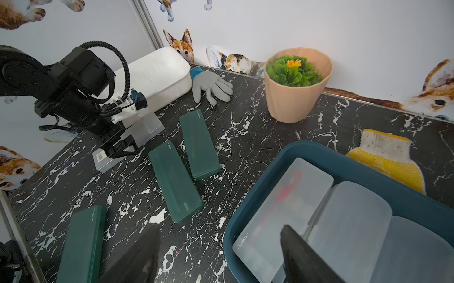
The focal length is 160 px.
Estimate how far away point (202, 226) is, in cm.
33.1
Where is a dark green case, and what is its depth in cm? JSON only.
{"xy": [81, 256], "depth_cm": 32.7}
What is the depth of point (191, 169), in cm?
37.6
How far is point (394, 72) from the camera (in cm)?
36.5
